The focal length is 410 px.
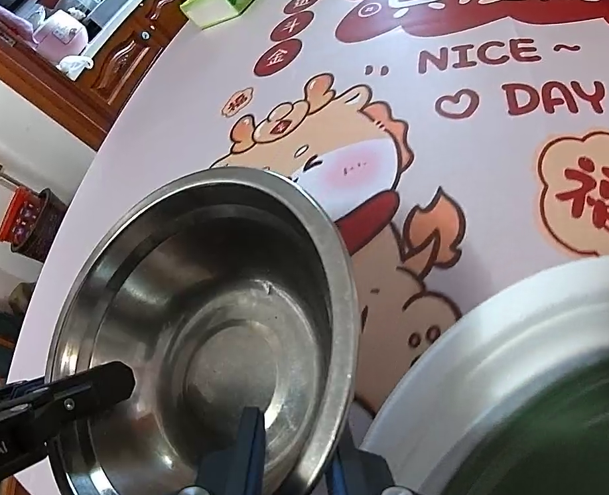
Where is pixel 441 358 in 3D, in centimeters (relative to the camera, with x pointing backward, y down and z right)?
(-15.0, 4.3, 5.5)

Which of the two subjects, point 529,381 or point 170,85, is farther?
point 170,85

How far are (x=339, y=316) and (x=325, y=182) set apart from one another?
16.9 cm

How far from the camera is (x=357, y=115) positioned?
0.919 ft

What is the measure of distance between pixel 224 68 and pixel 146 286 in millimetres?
346

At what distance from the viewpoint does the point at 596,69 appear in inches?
7.94

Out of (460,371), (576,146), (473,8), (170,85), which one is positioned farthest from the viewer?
(170,85)

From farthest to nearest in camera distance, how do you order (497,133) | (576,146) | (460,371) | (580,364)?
(497,133)
(576,146)
(460,371)
(580,364)

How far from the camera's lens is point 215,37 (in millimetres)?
527

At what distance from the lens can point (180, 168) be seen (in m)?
0.367

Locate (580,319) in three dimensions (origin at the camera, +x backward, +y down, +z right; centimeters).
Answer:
(-13.1, 2.4, 10.9)

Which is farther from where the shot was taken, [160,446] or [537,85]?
[537,85]

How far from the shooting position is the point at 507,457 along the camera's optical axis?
0.112 metres

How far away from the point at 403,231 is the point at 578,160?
0.109 m

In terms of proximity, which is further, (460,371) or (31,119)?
(31,119)

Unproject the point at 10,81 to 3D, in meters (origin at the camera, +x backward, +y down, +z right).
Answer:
(-0.957, -0.573, -0.902)

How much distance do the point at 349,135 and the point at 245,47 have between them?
262mm

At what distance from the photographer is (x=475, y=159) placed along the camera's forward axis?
0.213 metres

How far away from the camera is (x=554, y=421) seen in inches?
4.31

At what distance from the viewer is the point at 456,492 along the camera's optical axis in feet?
0.374

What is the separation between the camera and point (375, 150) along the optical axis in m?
0.253

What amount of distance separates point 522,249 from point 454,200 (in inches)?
1.86

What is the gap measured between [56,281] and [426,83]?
42.6cm
